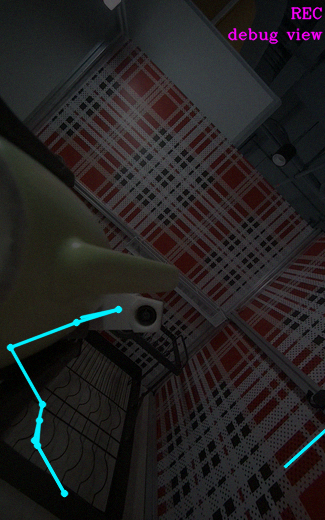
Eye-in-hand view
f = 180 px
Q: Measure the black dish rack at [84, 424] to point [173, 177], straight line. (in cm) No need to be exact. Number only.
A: 84
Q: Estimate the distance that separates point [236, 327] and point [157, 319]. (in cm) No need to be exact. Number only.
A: 64
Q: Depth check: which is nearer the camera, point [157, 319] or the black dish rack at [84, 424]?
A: point [157, 319]
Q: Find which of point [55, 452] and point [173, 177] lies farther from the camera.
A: point [173, 177]
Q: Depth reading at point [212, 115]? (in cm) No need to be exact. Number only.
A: 75
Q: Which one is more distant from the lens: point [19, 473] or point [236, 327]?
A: point [236, 327]
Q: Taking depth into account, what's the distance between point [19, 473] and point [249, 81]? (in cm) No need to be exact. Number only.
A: 126
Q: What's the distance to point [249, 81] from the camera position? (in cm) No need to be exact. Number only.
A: 74
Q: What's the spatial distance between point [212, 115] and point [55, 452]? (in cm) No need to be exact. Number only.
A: 113
